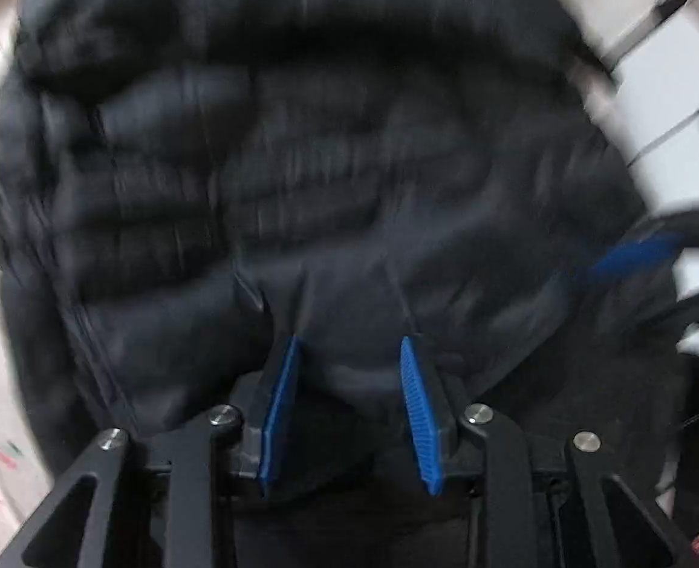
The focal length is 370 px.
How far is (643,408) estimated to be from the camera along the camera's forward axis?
197 millimetres

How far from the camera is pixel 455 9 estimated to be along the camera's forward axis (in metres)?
0.217

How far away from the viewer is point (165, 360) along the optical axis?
0.105 m

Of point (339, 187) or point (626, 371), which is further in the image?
point (626, 371)

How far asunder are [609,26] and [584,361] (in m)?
2.064

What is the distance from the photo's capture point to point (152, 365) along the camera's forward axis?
4.03 inches

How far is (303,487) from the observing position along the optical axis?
0.116 metres

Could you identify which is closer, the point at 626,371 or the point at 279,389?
the point at 279,389

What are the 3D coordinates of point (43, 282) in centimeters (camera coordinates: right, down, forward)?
(-10.0, 0.2, 9.1)

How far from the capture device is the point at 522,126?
0.245 meters

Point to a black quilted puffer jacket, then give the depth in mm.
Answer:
(303, 144), 148 mm

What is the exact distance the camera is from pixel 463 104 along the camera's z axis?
21.8cm

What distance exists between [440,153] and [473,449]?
0.506 ft

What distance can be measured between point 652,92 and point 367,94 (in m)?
1.842

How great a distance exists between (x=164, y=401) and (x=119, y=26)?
0.534ft

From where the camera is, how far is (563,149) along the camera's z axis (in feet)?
0.849

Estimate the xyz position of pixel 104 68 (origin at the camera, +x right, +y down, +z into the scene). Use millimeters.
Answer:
(-108, -91, 115)

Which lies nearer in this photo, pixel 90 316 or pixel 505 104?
pixel 90 316
